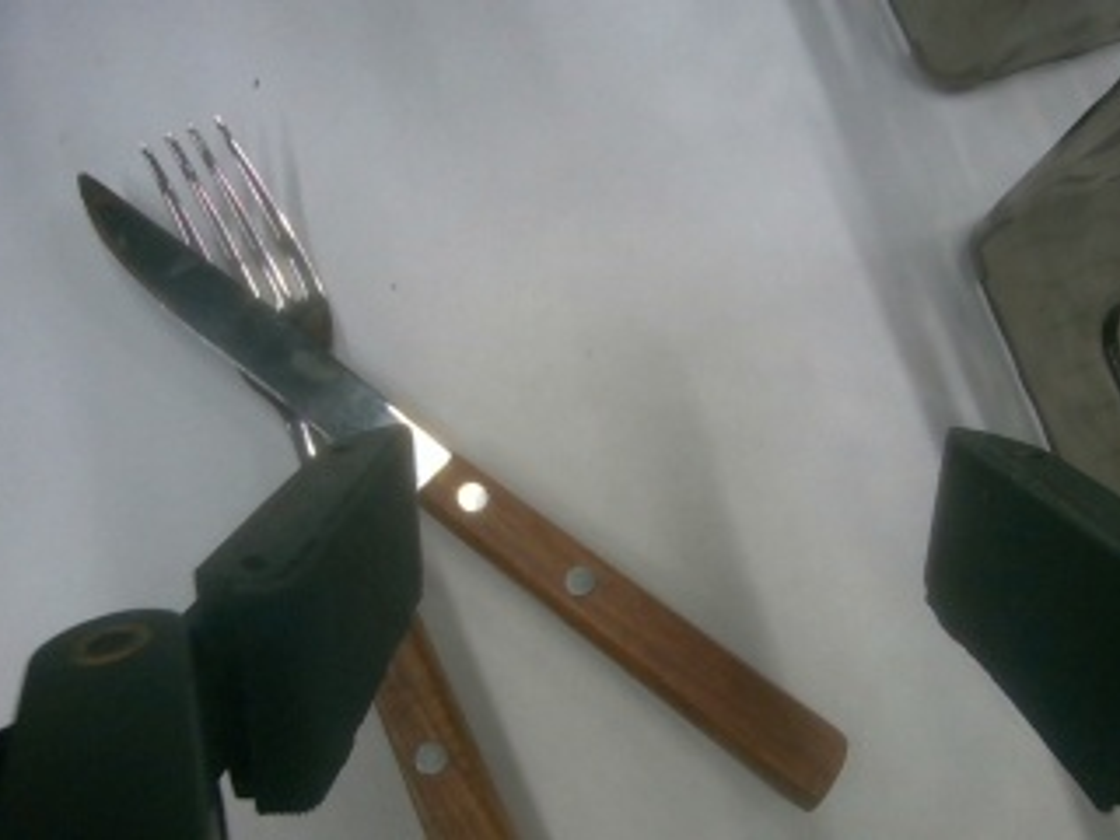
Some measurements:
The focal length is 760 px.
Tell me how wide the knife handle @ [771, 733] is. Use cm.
1.4 cm
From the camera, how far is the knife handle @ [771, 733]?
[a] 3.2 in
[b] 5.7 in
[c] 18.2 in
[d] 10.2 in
b
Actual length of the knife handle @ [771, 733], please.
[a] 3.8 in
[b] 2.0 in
a
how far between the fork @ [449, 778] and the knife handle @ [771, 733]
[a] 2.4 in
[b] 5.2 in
a
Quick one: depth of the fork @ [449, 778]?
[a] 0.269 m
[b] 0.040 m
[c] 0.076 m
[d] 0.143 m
d
